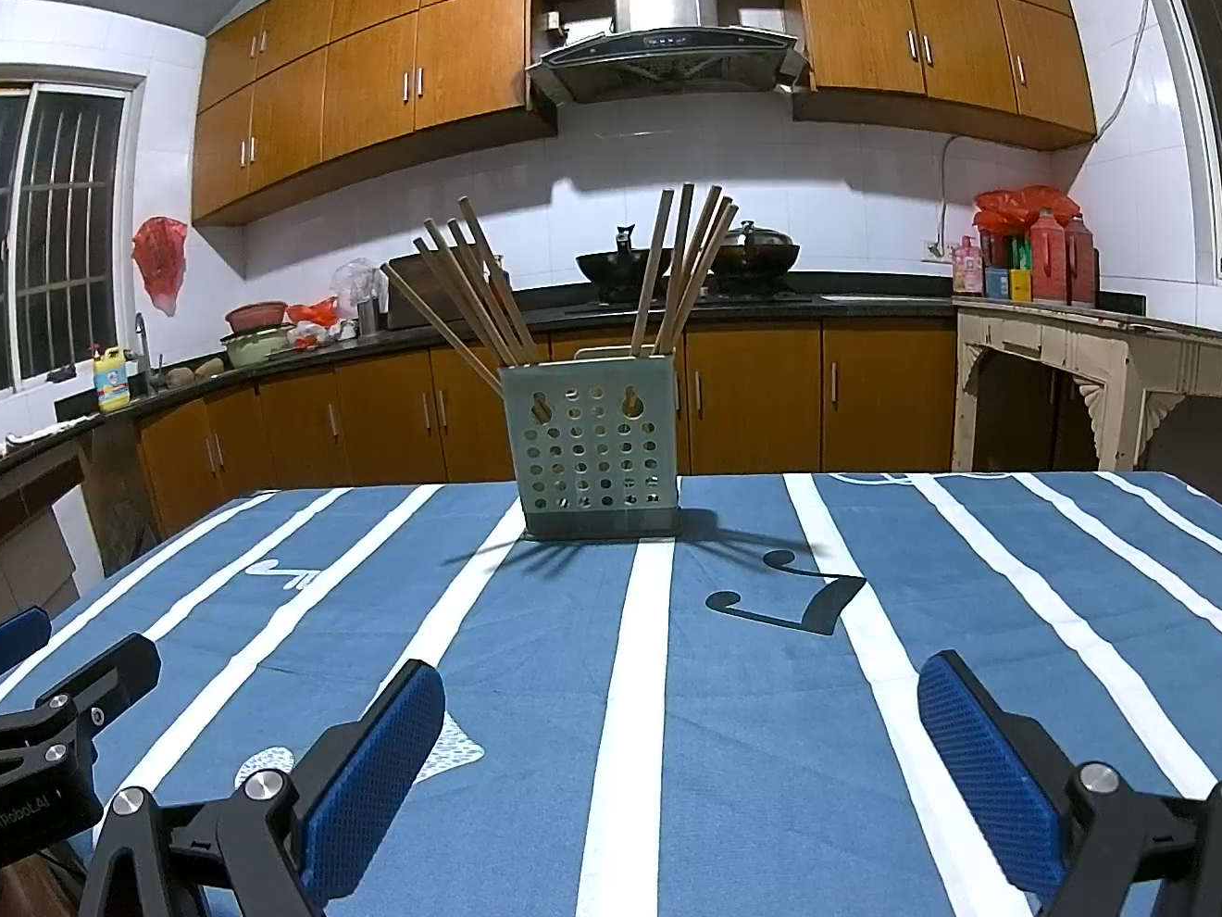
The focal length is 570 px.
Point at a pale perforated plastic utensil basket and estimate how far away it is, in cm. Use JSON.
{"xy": [592, 435], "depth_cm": 43.1}
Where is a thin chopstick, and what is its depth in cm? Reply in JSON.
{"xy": [526, 339], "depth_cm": 39.8}
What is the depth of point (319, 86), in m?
1.408
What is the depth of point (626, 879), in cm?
17.5
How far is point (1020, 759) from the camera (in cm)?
7.0
